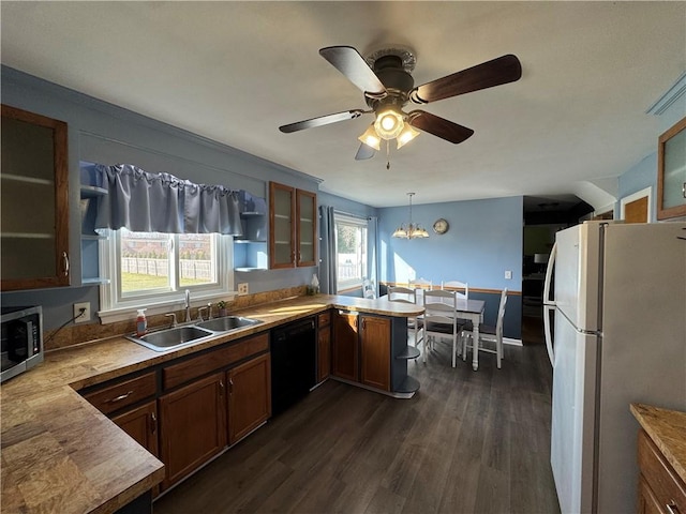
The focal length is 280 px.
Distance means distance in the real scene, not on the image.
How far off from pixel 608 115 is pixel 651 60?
2.01 ft

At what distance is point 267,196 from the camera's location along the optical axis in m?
2.92

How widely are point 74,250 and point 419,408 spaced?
2866mm

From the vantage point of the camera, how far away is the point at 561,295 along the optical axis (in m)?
1.63

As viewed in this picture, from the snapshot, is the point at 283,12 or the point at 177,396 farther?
the point at 177,396

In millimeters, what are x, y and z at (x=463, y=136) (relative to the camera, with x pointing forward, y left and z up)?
(1522, -649, 649)

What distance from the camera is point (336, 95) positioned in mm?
1634

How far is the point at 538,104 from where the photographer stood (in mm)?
1710

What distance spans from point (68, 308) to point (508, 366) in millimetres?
4388

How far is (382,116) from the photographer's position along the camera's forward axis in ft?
4.31

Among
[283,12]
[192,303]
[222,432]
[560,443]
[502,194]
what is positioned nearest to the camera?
[283,12]

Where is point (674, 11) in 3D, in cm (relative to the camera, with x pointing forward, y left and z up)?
(103, -121, 90)

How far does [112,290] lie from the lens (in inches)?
76.3

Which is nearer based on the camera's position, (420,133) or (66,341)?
(66,341)

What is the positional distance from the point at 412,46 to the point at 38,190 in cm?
195

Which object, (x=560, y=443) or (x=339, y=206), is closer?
(x=560, y=443)

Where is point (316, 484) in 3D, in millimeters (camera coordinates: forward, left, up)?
(1792, 166, -1444)

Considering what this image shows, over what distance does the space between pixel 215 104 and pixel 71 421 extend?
1.71 meters

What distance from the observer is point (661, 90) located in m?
1.54

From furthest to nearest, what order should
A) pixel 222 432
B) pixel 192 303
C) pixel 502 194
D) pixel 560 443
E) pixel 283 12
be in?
pixel 502 194 → pixel 192 303 → pixel 222 432 → pixel 560 443 → pixel 283 12

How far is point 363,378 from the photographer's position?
9.71 ft

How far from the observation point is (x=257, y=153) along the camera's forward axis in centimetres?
266

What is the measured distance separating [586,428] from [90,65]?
286 cm
